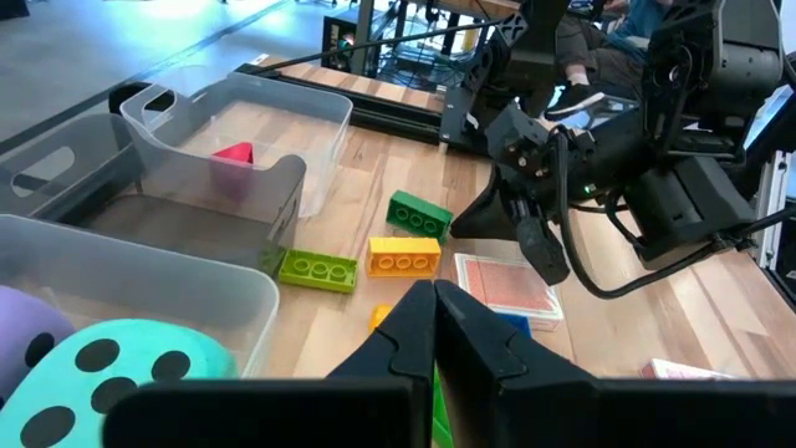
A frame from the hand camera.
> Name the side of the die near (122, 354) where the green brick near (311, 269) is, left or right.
right
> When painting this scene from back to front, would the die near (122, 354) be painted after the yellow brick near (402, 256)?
yes
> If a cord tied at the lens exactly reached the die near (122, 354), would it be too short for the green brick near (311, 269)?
yes
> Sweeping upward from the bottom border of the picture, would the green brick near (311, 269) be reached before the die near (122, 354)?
no
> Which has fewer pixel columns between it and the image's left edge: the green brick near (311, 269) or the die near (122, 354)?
the die
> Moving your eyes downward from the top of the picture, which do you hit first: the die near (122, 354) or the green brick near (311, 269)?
the green brick
